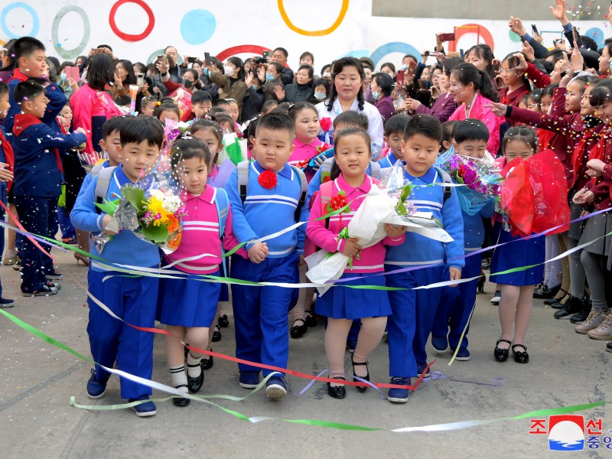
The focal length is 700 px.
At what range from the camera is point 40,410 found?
11.9 feet

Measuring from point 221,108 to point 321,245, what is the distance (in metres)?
2.76

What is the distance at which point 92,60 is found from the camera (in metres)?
6.53

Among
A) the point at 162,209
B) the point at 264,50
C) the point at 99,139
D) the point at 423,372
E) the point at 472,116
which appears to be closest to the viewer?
the point at 162,209

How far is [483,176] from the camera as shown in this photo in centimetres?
432

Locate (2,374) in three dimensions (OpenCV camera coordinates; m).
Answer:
(-1.76, 0.84, 4.08)

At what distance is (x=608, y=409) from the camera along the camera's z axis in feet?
12.2

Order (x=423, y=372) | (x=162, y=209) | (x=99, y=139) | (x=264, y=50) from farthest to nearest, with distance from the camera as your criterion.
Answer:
1. (x=264, y=50)
2. (x=99, y=139)
3. (x=423, y=372)
4. (x=162, y=209)

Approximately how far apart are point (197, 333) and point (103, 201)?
857 mm

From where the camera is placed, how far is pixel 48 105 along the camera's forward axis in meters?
5.96

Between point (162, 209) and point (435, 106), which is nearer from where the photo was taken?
point (162, 209)

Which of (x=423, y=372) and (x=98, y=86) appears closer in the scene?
(x=423, y=372)

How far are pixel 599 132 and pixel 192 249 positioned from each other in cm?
317

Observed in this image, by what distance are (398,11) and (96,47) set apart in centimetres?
590

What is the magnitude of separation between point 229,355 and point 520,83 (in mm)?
4000

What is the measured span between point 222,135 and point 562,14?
3409 mm

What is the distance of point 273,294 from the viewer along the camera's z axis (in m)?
3.91

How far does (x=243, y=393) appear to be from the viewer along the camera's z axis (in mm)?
3938

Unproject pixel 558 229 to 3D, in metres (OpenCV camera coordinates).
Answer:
(1.54, 0.00, 4.25)

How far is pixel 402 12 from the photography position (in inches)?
551

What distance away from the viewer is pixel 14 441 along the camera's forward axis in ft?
10.7

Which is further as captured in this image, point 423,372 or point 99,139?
point 99,139

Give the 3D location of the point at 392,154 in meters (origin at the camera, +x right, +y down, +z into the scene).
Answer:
(0.60, -0.52, 4.84)
